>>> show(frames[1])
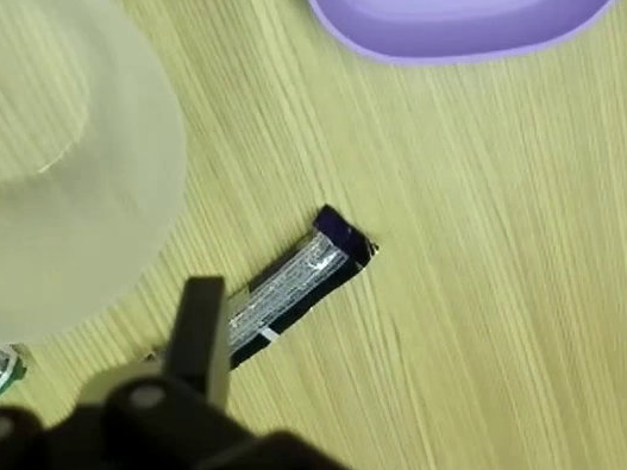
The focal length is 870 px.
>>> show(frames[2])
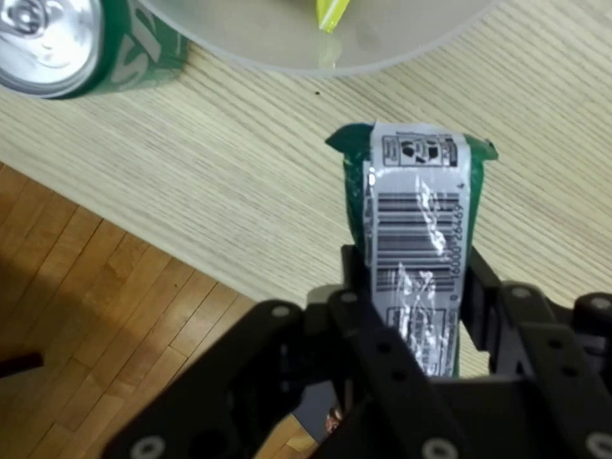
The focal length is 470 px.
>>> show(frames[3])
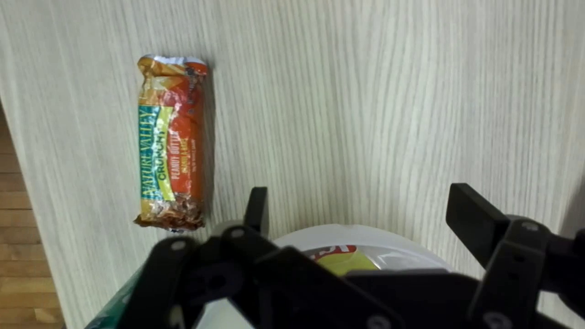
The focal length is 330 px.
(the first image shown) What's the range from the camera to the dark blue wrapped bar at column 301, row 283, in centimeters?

About 52.2 centimetres.

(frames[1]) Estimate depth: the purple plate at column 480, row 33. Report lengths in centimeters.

Looks like 47.3 centimetres.

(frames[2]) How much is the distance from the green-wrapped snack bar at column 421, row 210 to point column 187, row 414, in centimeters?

They're about 8.7 centimetres apart.

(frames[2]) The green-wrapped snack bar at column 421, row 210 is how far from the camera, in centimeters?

Approximately 13.9 centimetres.

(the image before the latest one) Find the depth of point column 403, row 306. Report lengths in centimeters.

14.8 centimetres from the camera.

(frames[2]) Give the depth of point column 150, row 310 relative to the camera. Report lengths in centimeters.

Maybe 115.8 centimetres.

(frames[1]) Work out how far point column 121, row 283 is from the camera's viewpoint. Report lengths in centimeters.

42.0 centimetres, roughly.

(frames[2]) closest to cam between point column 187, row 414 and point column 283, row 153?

Point column 187, row 414.

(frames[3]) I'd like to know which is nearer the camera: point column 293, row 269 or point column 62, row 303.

Should be point column 293, row 269.

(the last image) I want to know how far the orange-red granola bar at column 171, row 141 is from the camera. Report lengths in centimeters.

The depth is 22.6 centimetres.

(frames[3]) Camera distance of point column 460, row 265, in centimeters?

About 27.5 centimetres.

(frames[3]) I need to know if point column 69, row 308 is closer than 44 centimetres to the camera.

Yes

